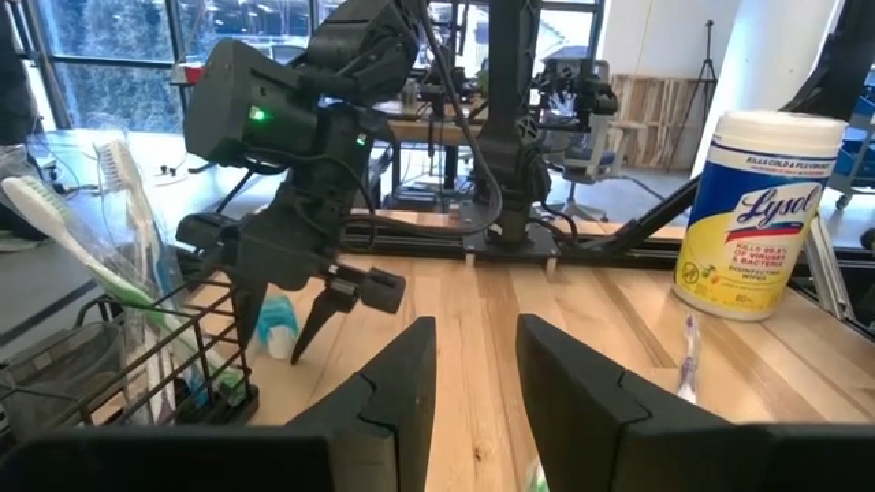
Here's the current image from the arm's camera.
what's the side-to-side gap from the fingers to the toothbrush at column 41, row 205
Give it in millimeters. 209 millimeters to the left.
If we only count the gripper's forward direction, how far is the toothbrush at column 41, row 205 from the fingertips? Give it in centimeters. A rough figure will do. Approx. 11 centimeters.
